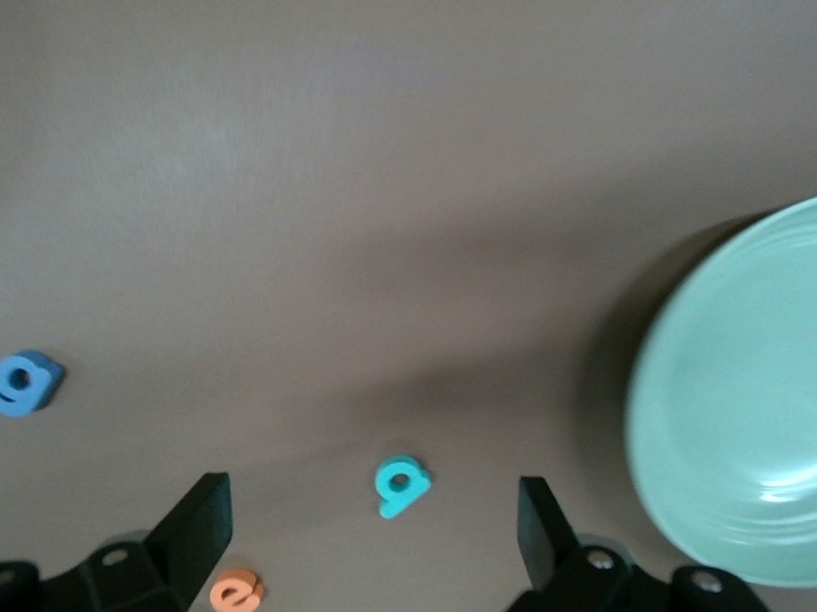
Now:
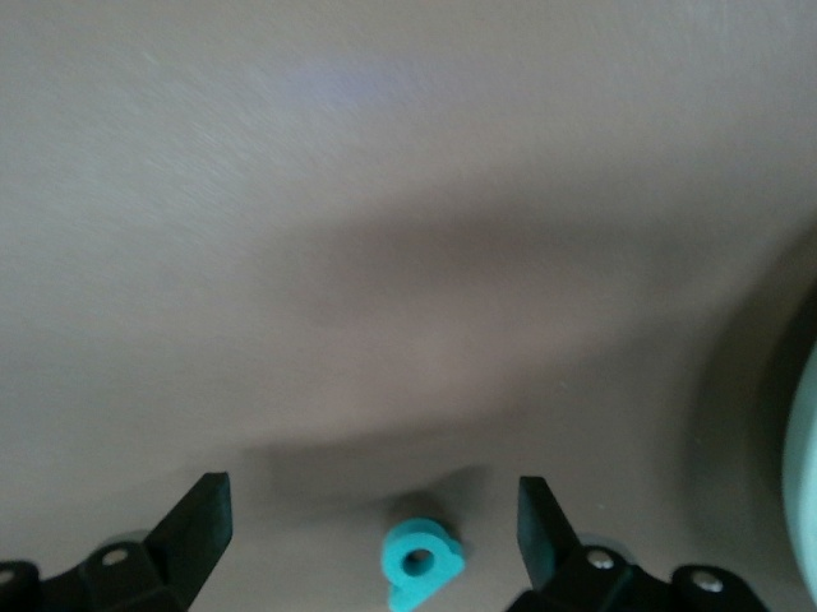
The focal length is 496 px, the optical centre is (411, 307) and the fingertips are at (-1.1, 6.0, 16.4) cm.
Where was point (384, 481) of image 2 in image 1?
[378, 428]
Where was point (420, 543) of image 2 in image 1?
[401, 470]
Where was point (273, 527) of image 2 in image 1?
[303, 458]
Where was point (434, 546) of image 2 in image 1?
[410, 472]
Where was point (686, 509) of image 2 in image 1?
[579, 451]
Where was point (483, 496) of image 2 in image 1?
[444, 440]
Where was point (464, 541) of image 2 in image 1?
[431, 470]
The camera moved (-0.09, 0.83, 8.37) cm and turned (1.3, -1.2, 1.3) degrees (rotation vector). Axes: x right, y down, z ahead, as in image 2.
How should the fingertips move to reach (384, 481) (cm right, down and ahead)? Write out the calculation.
In image 1: (378, 428)
Lens distortion: small
Corrected for the turn = (378, 428) rotated by (-1.3, 1.2, -1.3) degrees = (391, 440)
Disparity in y = 440 − 481 = -41 px
Pixels from centre = 440 − 307 = 133 px
Depth = (focal length × move down − pixels from centre × move ahead) ÷ disparity = (496 × 0.83 − 133 × 8.37) ÷ (-41) = (411.68 − 1113.21) ÷ (-41) = -701.53 ÷ (-41) = 17.1 cm
Right of the camera = (x − centre x) × depth ÷ focal length = (384 − 411) × 17.1 ÷ 496 = -0.9 cm
Down from the camera = (y − centre y) × depth ÷ focal length = (481 − 307) × 17.1 ÷ 496 = 6.0 cm
From the fingertips = (right, down, depth) − fingertips = (-0.9, 6.0, 17.1) − (-1.1, 6.0, 16.4) = (0.2, 0.0, 0.7) cm
Between the fingers? maybe
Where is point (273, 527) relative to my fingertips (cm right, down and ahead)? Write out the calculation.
In image 1: (303, 458)
Lens distortion: small
Corrected for the turn = (303, 458) rotated by (-1.3, 1.2, -1.3) degrees = (317, 472)
Disparity in y = 472 − 527 = -55 px
Pixels from centre = 472 − 307 = 165 px
Depth = (focal length × move down − pixels from centre × move ahead) ÷ disparity = (496 × 0.83 − 165 × 8.37) ÷ (-55) = (411.68 − 1381.05) ÷ (-55) = -969.37 ÷ (-55) = 17.6 cm
Right of the camera = (x − centre x) × depth ÷ focal length = (273 − 411) × 17.6 ÷ 496 = -4.9 cm
Down from the camera = (y − centre y) × depth ÷ focal length = (527 − 307) × 17.6 ÷ 496 = 7.8 cm
From the fingertips = (right, down, depth) − fingertips = (-4.9, 7.8, 17.6) − (-1.1, 6.0, 16.4) = (-3.8, 1.8, 1.2) cm
Between the fingers? no
